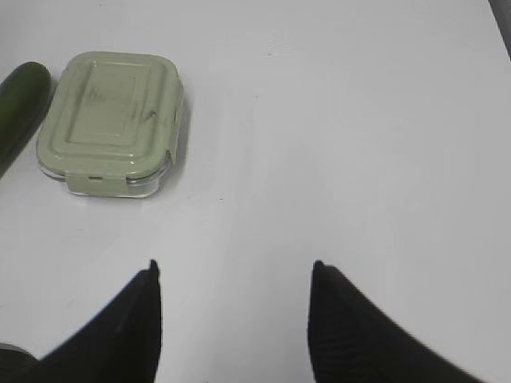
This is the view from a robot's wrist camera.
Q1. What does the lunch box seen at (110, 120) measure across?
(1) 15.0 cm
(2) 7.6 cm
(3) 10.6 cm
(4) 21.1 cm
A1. 3

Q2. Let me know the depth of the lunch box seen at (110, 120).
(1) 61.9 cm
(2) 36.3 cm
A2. 2

